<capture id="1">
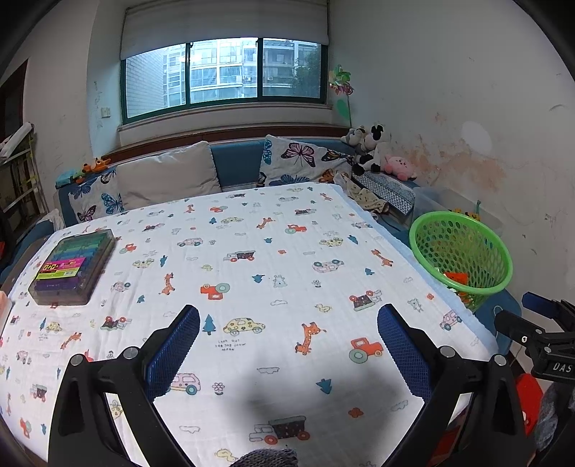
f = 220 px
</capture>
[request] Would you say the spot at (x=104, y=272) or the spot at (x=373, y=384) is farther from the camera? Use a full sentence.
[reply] Of the spot at (x=104, y=272) and the spot at (x=373, y=384), the more remote from the camera is the spot at (x=104, y=272).
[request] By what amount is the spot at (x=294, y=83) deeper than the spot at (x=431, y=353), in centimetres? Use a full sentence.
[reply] With the spot at (x=431, y=353) set to zero depth, the spot at (x=294, y=83) sits at 170.9 cm.
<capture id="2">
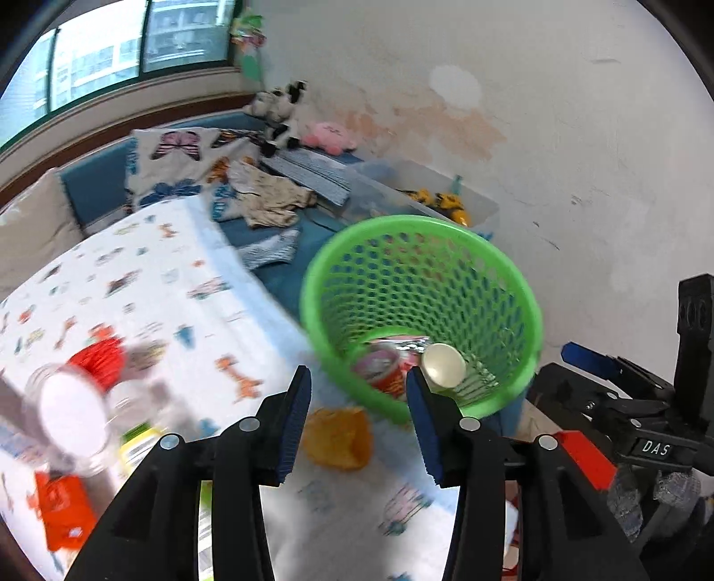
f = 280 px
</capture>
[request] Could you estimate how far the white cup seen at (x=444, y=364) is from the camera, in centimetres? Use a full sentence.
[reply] The range from the camera to the white cup seen at (x=444, y=364) is 40.4 cm.
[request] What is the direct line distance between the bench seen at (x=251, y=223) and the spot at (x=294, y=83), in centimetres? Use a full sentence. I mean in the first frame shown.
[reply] The estimated distance from the spot at (x=294, y=83) to the bench seen at (x=251, y=223) is 202.9 cm.
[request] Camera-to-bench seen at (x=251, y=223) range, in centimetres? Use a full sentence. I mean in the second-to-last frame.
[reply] The z-distance from the camera to the bench seen at (x=251, y=223) is 47.8 cm.
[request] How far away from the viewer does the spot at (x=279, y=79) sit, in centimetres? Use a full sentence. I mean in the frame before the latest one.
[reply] Measured from the camera, the spot at (x=279, y=79) is 171.4 cm away.
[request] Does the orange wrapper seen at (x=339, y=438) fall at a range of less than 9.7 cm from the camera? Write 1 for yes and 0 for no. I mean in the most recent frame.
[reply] 0
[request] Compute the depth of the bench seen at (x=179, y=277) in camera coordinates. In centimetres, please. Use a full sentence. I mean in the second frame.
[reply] The bench seen at (x=179, y=277) appears at a camera distance of 27.9 cm.
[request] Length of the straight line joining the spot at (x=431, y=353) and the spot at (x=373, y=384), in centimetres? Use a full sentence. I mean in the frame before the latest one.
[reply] The real-world distance between the spot at (x=431, y=353) and the spot at (x=373, y=384) is approximately 17.4 cm.
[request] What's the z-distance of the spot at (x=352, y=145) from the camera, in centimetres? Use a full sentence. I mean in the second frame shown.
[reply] The camera depth at the spot at (x=352, y=145) is 101.5 cm.
